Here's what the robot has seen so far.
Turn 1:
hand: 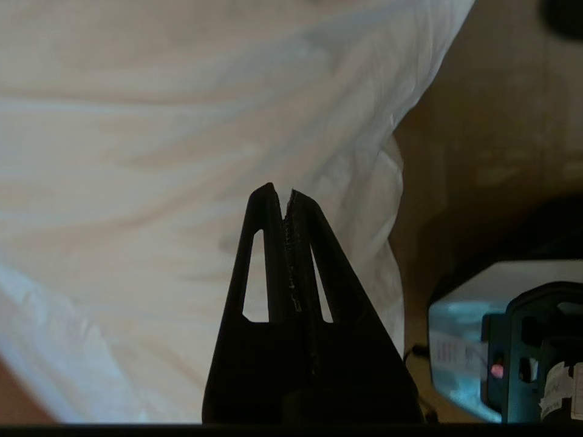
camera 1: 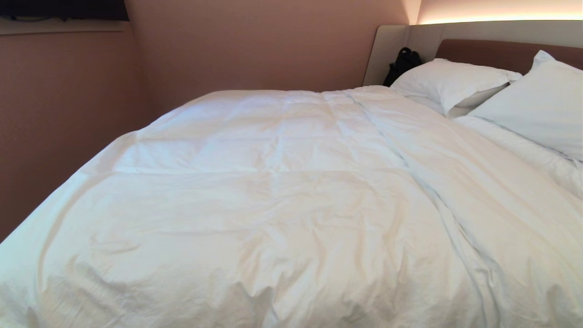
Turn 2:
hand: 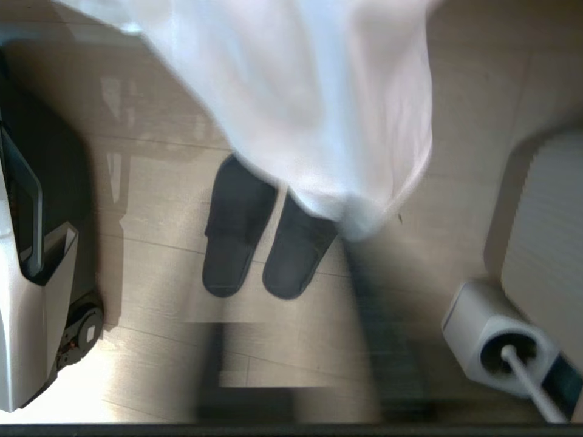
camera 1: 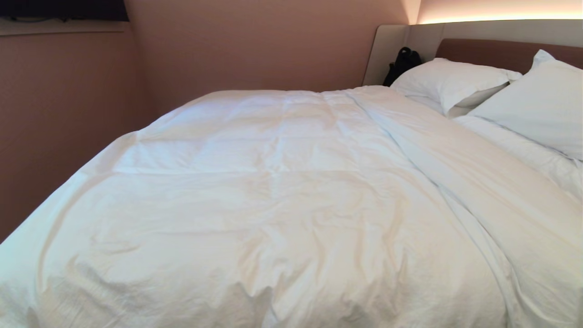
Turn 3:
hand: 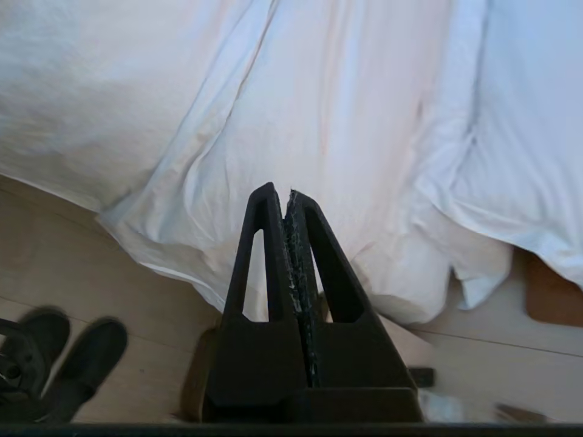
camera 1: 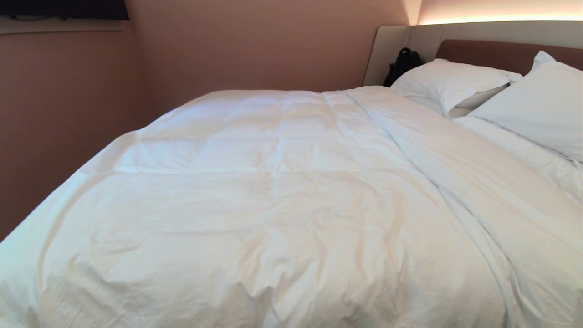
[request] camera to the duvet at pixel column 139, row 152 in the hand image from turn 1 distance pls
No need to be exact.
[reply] 33cm
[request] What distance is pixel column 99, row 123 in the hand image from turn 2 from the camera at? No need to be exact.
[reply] 75cm
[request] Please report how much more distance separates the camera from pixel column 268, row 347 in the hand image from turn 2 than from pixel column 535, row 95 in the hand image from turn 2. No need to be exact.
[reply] 17cm
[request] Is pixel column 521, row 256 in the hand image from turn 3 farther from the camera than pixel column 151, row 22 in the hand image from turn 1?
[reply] yep
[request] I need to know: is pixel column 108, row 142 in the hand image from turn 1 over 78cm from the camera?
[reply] nope
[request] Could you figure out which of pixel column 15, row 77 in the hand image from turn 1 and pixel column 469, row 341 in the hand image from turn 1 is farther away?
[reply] pixel column 469, row 341 in the hand image from turn 1
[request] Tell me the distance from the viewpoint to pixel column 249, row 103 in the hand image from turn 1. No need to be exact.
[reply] 31cm
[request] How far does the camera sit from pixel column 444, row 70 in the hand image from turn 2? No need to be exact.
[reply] 64cm
